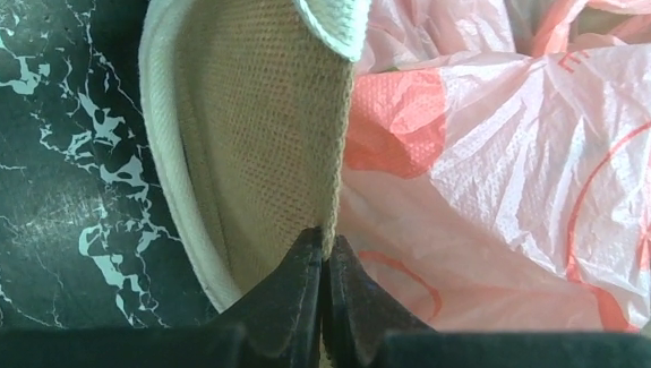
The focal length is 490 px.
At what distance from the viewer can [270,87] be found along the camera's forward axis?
0.129 metres

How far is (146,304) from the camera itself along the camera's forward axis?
0.365m

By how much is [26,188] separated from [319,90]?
0.266 meters

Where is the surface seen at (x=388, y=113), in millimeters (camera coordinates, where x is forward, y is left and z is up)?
(146, -19, 21)

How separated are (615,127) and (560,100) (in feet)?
0.064

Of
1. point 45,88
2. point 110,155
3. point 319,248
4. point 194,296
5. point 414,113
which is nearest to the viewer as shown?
point 319,248

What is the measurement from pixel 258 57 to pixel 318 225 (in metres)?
0.047

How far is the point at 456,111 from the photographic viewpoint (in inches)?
6.01

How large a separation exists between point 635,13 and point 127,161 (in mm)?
302

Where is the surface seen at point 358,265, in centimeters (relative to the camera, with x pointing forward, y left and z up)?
(11.3, -0.8, -1.9)

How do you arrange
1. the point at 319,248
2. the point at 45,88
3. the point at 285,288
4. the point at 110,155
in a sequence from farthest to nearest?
1. the point at 110,155
2. the point at 45,88
3. the point at 319,248
4. the point at 285,288

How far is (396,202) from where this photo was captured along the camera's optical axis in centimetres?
16.0

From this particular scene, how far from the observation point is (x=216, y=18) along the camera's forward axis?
0.451ft

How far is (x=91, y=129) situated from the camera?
1.048ft

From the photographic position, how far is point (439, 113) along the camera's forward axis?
0.151m

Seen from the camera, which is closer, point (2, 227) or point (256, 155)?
point (256, 155)

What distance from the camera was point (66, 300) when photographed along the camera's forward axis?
1.090 ft

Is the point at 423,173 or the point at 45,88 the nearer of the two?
the point at 423,173

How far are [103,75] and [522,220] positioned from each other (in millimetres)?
274

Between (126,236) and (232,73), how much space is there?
246 millimetres

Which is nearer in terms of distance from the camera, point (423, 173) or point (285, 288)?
point (285, 288)

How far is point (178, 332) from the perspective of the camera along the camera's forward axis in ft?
0.111

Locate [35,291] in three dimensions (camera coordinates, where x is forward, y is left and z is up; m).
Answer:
(0.320, 0.189, -0.070)
